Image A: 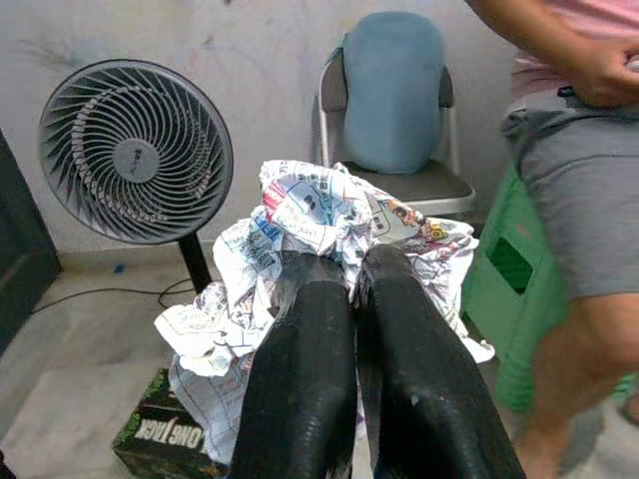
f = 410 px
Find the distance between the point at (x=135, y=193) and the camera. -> 579 mm
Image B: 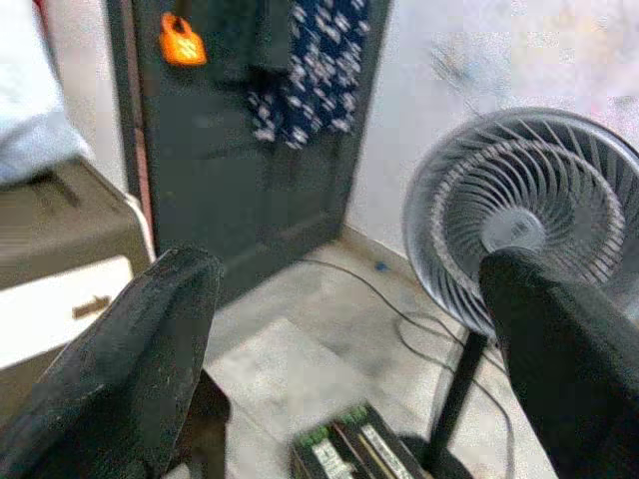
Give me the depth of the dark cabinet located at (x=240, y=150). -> 955 mm
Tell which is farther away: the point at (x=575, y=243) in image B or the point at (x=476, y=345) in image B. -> The point at (x=476, y=345) in image B
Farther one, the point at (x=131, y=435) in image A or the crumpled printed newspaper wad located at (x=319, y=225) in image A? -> The point at (x=131, y=435) in image A
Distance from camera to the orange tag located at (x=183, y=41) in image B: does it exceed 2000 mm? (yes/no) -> No
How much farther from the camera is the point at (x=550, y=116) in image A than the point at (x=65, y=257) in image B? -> 382 mm
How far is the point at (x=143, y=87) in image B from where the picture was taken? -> 723 mm
